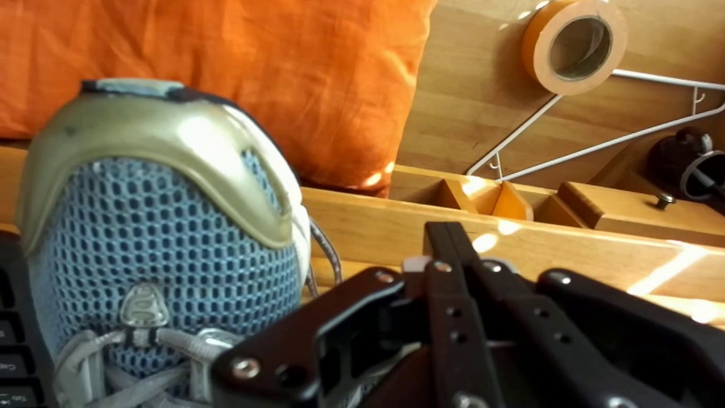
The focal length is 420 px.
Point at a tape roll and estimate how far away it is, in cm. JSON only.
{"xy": [567, 81], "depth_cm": 55.6}
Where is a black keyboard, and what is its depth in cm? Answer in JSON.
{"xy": [26, 363], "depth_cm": 18.5}
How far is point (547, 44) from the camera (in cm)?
52.9
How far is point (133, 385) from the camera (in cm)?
12.9
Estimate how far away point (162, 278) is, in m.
0.13
